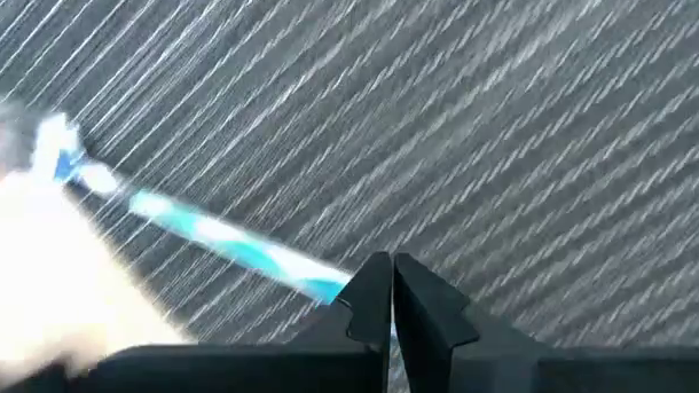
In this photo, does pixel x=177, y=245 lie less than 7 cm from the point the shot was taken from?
No
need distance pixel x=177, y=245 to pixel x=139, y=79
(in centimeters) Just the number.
5.9
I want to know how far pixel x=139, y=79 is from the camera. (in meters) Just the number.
0.127
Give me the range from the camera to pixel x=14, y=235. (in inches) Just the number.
5.9
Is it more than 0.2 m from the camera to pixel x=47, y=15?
No
